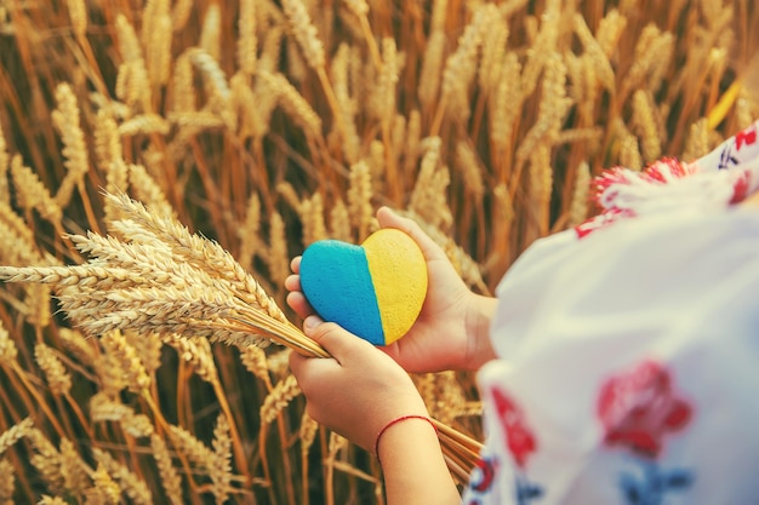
Width-wise, the heart-shaped object comes in at 8 cm.
Measured in 3D, the distance from the heart-shaped object at 366,283 to the red string bracelet at 395,423 is 14 cm.
